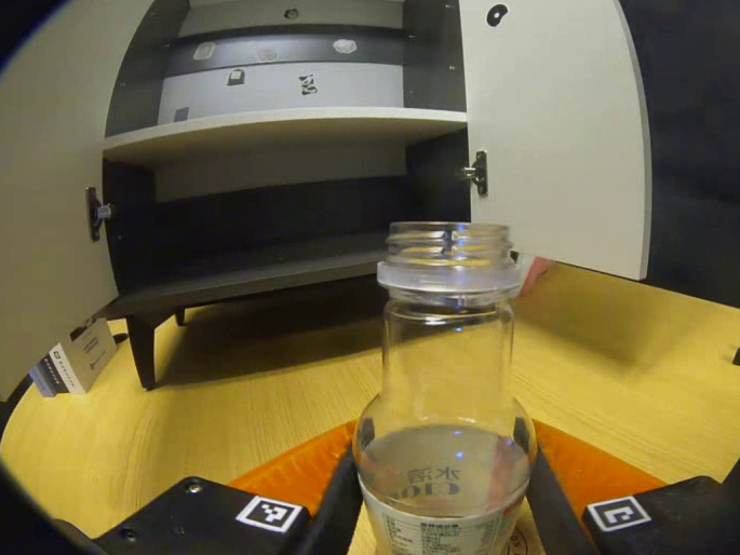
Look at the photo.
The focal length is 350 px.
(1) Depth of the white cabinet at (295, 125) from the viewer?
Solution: 35.7 cm from the camera.
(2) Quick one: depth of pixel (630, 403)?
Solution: I'd say 22.6 cm.
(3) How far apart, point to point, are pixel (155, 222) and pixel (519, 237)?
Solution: Best guess: 59.0 cm.
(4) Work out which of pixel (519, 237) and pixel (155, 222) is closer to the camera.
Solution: Pixel (519, 237) is closer to the camera.
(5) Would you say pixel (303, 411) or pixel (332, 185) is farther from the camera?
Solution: My answer is pixel (332, 185).
